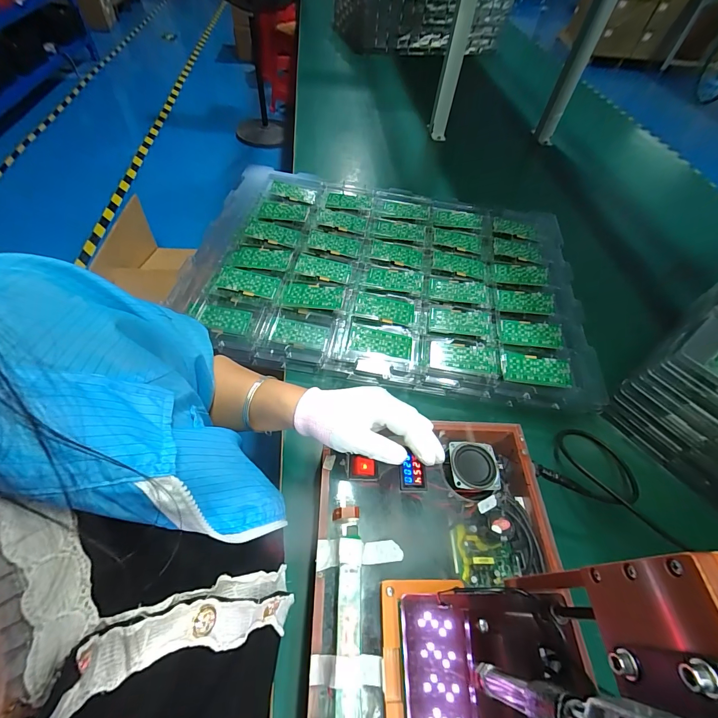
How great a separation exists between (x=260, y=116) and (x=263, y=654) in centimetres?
287.0

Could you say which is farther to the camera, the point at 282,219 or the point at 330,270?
the point at 282,219

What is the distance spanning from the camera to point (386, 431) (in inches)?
13.17

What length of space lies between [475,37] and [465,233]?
1.291m

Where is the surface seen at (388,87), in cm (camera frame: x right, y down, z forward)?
(9.8, -90.7, 115.3)

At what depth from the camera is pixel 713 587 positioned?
141 millimetres

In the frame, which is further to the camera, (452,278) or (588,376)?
(452,278)

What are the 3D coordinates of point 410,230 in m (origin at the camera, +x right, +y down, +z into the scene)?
(0.099, -0.248, 0.668)

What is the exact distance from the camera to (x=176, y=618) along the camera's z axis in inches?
7.75

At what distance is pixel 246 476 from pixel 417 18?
176.9 centimetres

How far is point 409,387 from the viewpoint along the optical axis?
0.510m

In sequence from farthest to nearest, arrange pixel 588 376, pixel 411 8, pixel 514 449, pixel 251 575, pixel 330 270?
pixel 411 8 > pixel 330 270 > pixel 588 376 > pixel 514 449 > pixel 251 575

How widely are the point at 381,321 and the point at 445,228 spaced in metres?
0.277

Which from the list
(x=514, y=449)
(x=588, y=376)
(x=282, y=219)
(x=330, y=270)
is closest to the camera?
(x=514, y=449)

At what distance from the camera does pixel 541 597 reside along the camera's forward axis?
0.281 m

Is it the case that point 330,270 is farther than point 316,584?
Yes

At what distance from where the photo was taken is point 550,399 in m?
0.489

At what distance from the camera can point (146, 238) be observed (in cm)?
128.1

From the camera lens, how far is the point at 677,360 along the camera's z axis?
1.382 ft

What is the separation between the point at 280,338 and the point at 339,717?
1.334 feet

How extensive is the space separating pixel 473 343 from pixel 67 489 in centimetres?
48.7

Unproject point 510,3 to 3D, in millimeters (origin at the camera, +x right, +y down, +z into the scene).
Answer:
(548, -1290, 1251)

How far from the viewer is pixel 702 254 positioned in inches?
27.40
